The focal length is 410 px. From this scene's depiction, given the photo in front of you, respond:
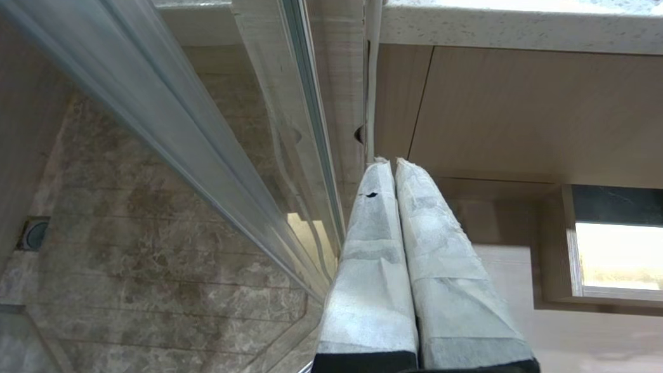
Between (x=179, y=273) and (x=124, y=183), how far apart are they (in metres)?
0.269

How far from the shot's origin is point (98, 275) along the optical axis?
37.21 inches

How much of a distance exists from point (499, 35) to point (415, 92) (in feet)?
0.382

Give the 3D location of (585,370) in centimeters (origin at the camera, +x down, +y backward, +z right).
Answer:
(31.7, -67.6, 43.8)

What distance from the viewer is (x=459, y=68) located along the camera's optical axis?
14.18 inches

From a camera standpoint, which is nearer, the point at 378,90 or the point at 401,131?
the point at 378,90

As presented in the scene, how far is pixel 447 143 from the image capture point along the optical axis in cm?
50.0

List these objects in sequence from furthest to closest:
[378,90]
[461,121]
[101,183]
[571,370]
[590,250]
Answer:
[101,183] → [590,250] → [571,370] → [461,121] → [378,90]

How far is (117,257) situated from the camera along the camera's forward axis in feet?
3.146

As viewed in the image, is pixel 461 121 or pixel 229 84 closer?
pixel 461 121

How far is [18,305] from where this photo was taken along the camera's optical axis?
2.917 ft

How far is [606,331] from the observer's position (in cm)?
69.3

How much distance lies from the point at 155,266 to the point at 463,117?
0.785 m

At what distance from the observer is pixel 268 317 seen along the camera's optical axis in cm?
90.6

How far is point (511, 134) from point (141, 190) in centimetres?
86.4

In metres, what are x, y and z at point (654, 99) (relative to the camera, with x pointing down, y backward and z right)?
(-0.083, -0.375, 0.309)

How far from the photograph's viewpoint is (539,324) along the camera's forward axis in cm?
70.0
